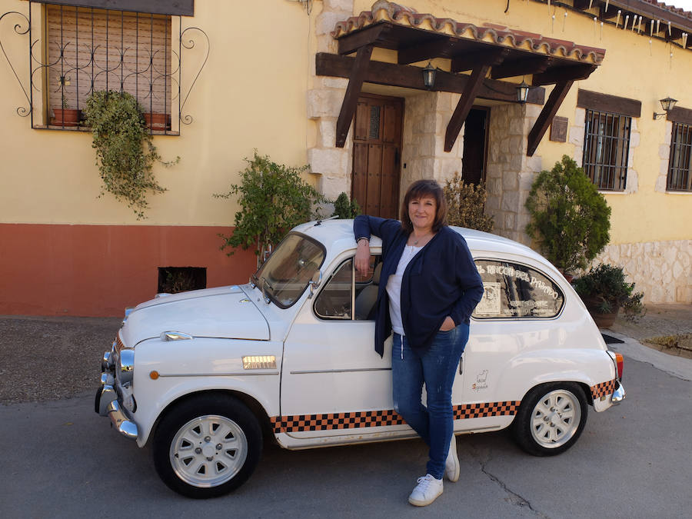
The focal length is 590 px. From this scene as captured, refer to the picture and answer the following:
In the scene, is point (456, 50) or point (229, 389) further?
point (456, 50)

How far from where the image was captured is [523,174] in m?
9.13

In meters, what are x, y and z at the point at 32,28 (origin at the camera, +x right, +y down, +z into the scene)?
(-3.52, -2.59, 6.64)

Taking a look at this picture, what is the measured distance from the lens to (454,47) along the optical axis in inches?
294

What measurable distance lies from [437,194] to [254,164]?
13.3 ft

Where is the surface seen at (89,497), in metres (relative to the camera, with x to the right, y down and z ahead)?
(-1.47, 1.37, 3.39)

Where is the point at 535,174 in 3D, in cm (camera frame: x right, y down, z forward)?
(298, -134, 927)

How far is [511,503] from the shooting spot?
3.57 meters

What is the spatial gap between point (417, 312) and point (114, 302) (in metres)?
4.93

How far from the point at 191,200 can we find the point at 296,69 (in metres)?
2.09

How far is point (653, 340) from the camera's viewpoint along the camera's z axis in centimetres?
809

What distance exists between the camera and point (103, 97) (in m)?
6.69

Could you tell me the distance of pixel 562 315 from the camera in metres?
4.11

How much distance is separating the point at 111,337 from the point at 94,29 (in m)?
3.64

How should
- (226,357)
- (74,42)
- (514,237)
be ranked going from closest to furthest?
(226,357) → (74,42) → (514,237)

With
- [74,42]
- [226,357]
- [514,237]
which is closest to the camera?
[226,357]

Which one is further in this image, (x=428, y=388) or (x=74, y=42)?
(x=74, y=42)

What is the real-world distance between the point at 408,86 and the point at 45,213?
4826 millimetres

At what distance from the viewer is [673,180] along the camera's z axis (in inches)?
459

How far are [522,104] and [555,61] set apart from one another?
4.01 feet

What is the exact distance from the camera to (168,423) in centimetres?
327

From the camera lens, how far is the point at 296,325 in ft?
11.6

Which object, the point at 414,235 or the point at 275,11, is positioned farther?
the point at 275,11
